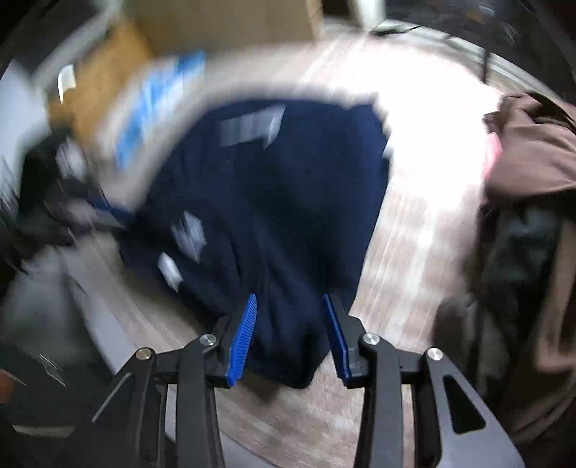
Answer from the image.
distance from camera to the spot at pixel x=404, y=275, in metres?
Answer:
0.148 metres
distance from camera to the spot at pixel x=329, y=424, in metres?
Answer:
0.120 metres
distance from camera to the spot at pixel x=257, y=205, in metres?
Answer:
0.201 metres
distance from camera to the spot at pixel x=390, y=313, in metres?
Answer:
0.141 metres
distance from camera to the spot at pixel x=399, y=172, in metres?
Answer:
0.176 metres
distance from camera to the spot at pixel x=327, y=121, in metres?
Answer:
0.212 metres
